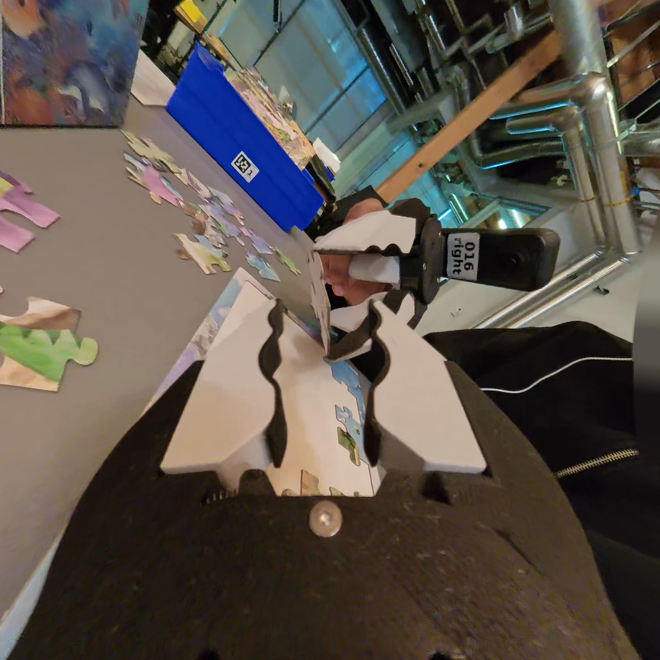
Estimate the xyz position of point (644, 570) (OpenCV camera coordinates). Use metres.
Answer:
(0.227, 0.173, 0.200)

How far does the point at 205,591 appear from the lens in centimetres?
4.2

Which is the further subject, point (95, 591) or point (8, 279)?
point (8, 279)

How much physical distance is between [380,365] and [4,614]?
12.7 cm

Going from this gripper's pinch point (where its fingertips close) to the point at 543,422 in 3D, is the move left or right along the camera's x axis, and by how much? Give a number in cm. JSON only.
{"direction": "right", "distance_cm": 24.0}

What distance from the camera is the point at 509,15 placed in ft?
6.997

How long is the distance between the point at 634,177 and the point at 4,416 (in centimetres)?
382.3

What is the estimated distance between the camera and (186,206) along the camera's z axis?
29.8 centimetres

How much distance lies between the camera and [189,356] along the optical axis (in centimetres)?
17.7

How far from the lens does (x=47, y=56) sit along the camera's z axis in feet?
0.581

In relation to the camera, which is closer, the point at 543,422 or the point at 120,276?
the point at 120,276

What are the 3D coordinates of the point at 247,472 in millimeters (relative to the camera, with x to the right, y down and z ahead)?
(-18, 31, 60)

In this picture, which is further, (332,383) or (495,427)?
(332,383)

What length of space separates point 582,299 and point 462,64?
9.964 feet

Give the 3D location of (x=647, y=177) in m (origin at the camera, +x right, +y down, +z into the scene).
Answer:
(2.787, -1.340, 2.428)

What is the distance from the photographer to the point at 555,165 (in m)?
3.020

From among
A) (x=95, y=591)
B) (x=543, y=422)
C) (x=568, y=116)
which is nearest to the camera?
(x=95, y=591)

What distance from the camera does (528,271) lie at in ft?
0.669

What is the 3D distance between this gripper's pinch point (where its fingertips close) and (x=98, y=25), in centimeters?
27.6

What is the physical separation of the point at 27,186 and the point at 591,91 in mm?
3010

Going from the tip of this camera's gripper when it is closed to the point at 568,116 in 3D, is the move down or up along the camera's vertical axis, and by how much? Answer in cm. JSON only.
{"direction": "up", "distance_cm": 160.4}

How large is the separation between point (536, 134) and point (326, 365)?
3.881m

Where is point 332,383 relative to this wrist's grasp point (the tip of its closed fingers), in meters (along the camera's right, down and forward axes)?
(0.003, 0.075, 0.165)

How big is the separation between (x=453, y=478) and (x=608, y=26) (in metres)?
3.433

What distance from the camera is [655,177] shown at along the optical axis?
95.12 inches

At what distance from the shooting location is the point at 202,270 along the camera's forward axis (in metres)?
0.248

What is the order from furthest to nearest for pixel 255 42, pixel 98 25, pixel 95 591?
pixel 255 42
pixel 98 25
pixel 95 591
